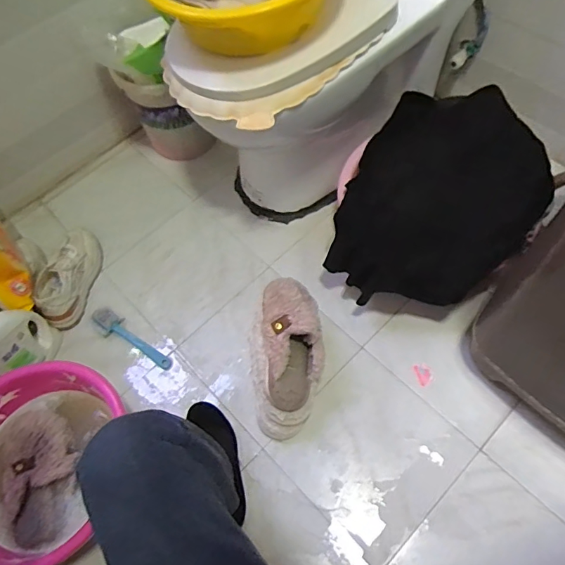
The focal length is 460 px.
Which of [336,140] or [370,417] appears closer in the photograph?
[370,417]

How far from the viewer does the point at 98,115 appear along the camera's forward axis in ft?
4.123

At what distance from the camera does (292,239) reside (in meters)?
1.144

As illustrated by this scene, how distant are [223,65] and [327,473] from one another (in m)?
0.763

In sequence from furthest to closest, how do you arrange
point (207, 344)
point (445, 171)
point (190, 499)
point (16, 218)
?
point (16, 218), point (207, 344), point (445, 171), point (190, 499)

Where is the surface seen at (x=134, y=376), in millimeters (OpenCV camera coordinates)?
(-323, 205, 1009)

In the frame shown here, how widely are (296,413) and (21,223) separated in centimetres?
89.0

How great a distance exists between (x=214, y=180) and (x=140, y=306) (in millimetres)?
431

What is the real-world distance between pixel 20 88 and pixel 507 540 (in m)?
1.407

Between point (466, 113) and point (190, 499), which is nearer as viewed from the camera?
point (190, 499)

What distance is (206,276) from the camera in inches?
43.88

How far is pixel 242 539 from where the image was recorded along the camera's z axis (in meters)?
0.493

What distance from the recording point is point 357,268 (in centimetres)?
97.7

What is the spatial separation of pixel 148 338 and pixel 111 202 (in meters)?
0.475

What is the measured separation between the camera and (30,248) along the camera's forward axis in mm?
1167

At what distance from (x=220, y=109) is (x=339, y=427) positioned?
25.57 inches

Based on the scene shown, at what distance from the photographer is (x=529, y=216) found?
0.860m

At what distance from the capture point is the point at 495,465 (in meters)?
0.868

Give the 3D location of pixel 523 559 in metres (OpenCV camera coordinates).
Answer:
(0.414, 0.474, 0.793)

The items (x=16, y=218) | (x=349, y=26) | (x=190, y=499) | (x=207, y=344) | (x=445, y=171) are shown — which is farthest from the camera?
(x=16, y=218)

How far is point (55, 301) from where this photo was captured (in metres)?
1.027

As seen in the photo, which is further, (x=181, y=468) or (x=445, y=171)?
(x=445, y=171)

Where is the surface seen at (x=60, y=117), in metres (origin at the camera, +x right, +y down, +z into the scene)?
(-0.582, -0.432, 1.214)
